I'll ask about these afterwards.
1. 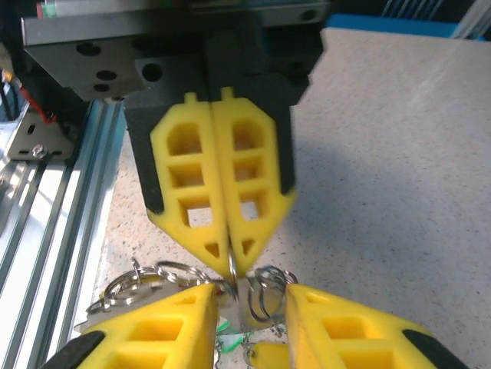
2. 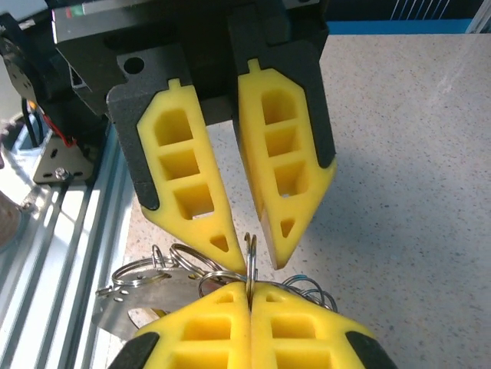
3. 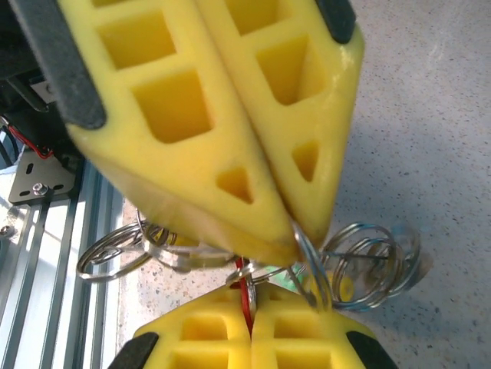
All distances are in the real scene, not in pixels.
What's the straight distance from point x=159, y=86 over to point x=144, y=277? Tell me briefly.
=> That's roughly 247 millimetres.
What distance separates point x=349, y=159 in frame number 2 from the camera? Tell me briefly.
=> Around 392 millimetres.
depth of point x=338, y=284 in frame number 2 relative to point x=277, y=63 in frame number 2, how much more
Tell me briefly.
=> Point x=338, y=284 in frame number 2 is 202 millimetres farther back.
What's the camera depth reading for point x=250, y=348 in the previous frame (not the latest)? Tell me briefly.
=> Approximately 59 millimetres.
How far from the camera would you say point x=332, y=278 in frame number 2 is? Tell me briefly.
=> I'd say 299 millimetres.
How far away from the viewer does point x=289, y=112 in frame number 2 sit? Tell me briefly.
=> About 99 millimetres from the camera.
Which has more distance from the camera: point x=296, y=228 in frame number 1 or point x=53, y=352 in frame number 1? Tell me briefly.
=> Looks like point x=296, y=228 in frame number 1.
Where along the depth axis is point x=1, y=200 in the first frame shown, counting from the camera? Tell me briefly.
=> Maybe 309 millimetres.
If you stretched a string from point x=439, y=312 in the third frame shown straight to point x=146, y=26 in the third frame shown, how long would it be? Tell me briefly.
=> Around 279 millimetres, point to point.
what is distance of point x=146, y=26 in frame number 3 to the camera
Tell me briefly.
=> It's about 49 millimetres away.
